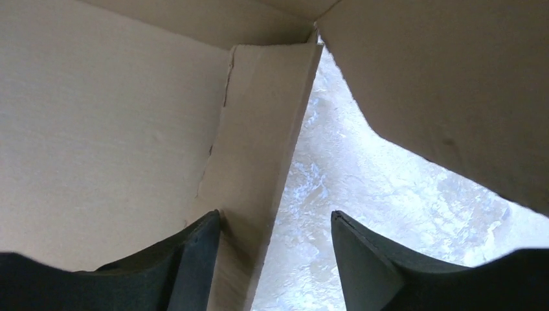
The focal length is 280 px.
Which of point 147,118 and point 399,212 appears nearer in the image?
point 147,118

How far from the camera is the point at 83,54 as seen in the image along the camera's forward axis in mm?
168

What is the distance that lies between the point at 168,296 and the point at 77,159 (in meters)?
0.143

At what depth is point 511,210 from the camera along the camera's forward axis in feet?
0.829

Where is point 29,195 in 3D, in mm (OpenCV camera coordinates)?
(-151, 22, 167)

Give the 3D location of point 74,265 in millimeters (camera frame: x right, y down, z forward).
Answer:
(-131, 68, 176)

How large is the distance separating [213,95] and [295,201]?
3.68 inches

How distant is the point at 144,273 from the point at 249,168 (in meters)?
0.078

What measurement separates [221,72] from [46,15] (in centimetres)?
10.4

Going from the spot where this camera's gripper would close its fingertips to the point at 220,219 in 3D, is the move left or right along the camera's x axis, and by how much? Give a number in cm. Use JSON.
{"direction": "left", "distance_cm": 2.9}

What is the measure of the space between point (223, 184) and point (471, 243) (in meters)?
0.228

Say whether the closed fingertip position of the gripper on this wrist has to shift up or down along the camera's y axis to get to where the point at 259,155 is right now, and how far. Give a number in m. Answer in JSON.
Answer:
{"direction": "up", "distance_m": 0.028}

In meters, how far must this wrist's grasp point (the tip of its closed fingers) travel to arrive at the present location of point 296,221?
0.064

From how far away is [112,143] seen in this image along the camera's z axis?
0.571 feet

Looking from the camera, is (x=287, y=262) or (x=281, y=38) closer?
(x=281, y=38)

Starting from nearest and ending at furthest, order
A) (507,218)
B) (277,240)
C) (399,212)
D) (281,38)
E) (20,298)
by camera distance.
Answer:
(20,298) → (281,38) → (277,240) → (399,212) → (507,218)

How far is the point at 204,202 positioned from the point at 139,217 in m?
0.047

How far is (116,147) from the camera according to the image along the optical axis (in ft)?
0.573

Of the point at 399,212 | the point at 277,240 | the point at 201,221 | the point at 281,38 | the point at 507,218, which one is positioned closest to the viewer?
the point at 201,221

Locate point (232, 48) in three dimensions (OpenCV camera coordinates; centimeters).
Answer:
(-3.1, -7.2, 18.2)

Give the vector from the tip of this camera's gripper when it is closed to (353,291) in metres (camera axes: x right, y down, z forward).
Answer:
(0.028, 0.020, -0.050)

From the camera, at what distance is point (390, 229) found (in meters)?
0.226

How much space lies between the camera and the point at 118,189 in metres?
0.178

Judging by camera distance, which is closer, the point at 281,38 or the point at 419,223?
the point at 281,38

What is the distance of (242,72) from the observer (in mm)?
163

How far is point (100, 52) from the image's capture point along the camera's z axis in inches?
6.68

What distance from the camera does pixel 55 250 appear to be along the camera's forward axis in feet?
0.568
